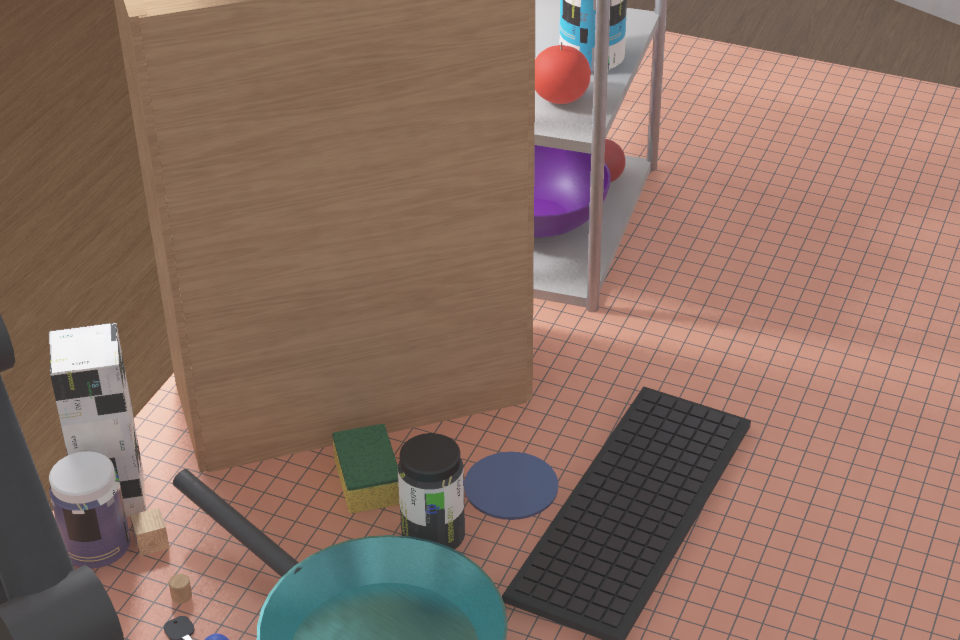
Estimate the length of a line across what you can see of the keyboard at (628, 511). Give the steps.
Real size ≈ 13.1 cm
Edges: (578, 482), (681, 543)
Size in pixels = √((681 - 578)² + (543 - 482)²) = 120 px
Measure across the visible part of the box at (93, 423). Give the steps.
Real size ≈ 7.1 cm
Edges: (62, 429), (132, 416)
Size in pixels = √((132 - 62)² + (429 - 416)²) = 71 px
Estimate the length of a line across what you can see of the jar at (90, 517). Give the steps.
Real size ≈ 12.0 cm
Edges: (76, 453), (102, 566)
Size in pixels = √((102 - 76)² + (566 - 453)²) = 116 px
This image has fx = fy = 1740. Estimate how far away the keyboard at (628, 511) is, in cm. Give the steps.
Depth = focal length · real size / size in pixels = 1740 · 13.1 / 120 = 189.9 cm
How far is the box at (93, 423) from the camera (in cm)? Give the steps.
Depth = focal length · real size / size in pixels = 1740 · 7.1 / 71 = 174.0 cm
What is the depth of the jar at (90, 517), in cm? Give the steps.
Depth = focal length · real size / size in pixels = 1740 · 12.0 / 116 = 180.0 cm
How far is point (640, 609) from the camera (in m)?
1.718
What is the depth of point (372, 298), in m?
1.820
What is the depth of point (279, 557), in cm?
172.8
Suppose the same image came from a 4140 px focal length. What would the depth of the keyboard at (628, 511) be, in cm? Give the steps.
Depth = focal length · real size / size in pixels = 4140 · 13.1 / 120 = 451.9 cm
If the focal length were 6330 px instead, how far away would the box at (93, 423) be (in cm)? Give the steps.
Depth = focal length · real size / size in pixels = 6330 · 7.1 / 71 = 633.0 cm
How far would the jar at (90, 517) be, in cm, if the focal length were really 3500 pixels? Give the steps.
Depth = focal length · real size / size in pixels = 3500 · 12.0 / 116 = 362.1 cm
